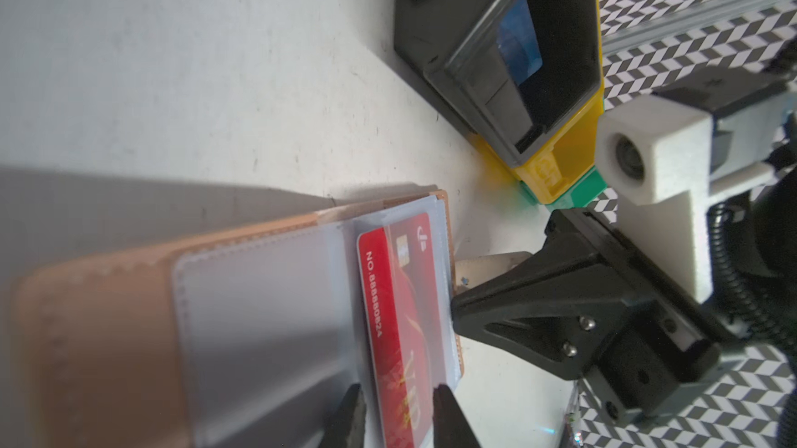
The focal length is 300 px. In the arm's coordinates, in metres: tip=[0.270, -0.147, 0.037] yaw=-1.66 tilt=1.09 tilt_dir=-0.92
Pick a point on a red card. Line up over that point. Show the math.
Red card: pixel (394, 250)
Spot straight below the gripper: (335, 378)
Gap right in the image ≈ 0.017 m
Gap up in the image ≈ 0.042 m
Image right, in the arm's axes = (cos(yaw), sin(yaw)) = (cos(-1.66), sin(-1.66)) = (-0.089, -0.996)
Image up, in the arm's axes = (-sin(yaw), cos(yaw)) = (0.996, -0.089)
Move = gap right × image right + gap up × image up = 0.017 × (-0.089, -0.996) + 0.042 × (0.996, -0.089) = (0.040, -0.021) m
Goal = tip + move = (0.270, -0.147) + (0.040, -0.021) = (0.310, -0.168) m
Length of the move = √(0.040² + (-0.021)²) = 0.045 m
Lined up to begin with (within 0.02 m)? 0.045 ≥ 0.02, so no
